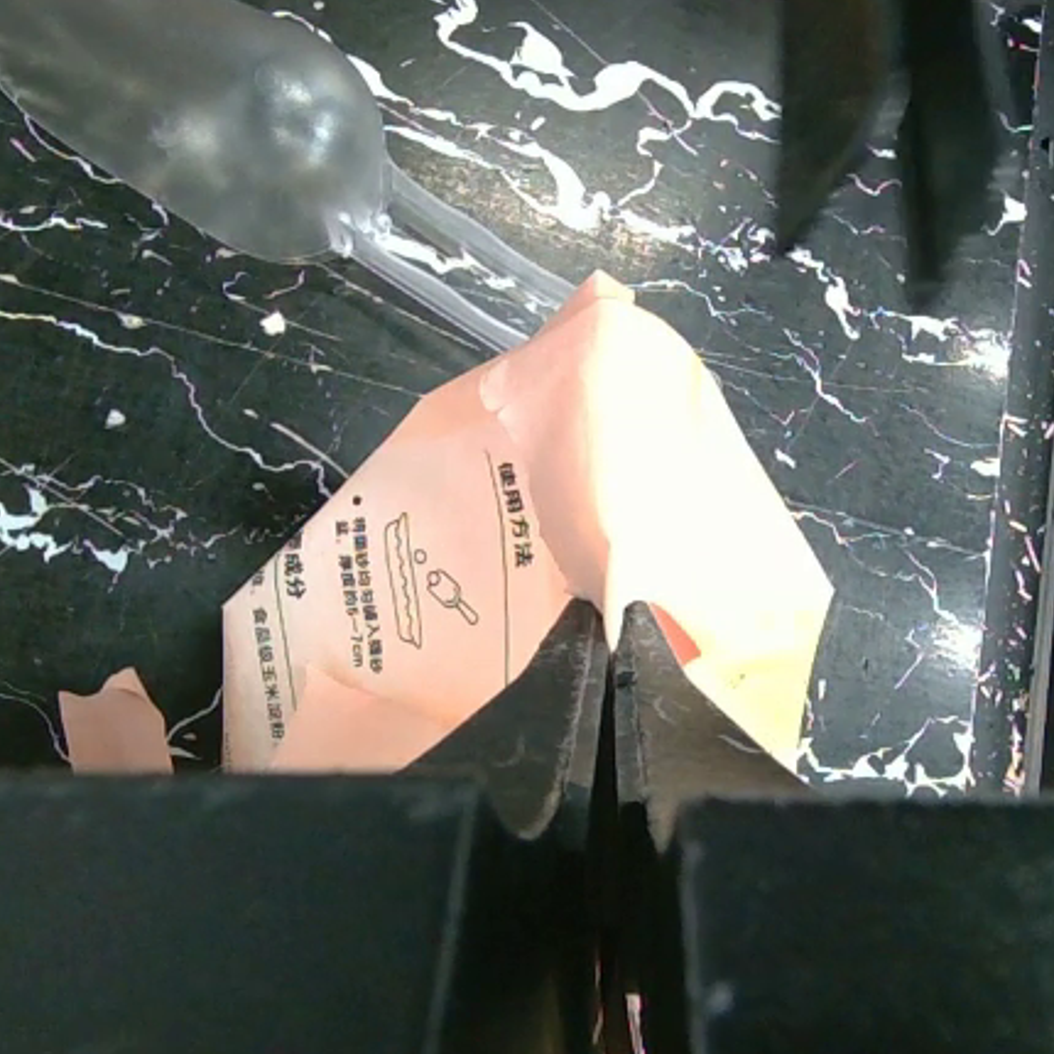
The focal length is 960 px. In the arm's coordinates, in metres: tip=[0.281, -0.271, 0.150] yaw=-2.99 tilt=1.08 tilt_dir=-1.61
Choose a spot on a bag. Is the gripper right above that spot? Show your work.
Bag: at (618, 442)
Where the gripper would land: (448, 647)
Gap right in the picture ≈ -0.005 m, ignoring height (the point only appears right of the landing spot because of the viewpoint)
Gap up in the picture ≈ 0.024 m
Picture right, in the arm's axes = (cos(yaw), sin(yaw)) = (cos(-2.99), sin(-2.99)) = (-0.989, -0.151)
Picture up, in the arm's axes = (-sin(yaw), cos(yaw)) = (0.151, -0.989)
Move = gap right × picture right + gap up × picture up = -0.005 × (-0.989, -0.151) + 0.024 × (0.151, -0.989) = (0.009, -0.023) m
New position = tip + move = (0.281, -0.271) + (0.009, -0.023) = (0.290, -0.294) m
Distance to move = √(0.009² + (-0.023)²) = 0.025 m
Lined up (within 0.02 m)? 0.025 ≥ 0.02, so no
